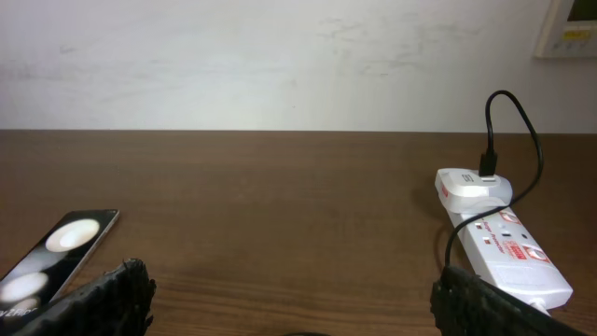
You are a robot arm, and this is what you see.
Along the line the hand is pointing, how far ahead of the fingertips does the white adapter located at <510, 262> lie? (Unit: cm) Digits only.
14.3
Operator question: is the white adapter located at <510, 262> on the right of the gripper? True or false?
true
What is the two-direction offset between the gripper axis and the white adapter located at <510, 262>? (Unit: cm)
right 19.6, down 12.2
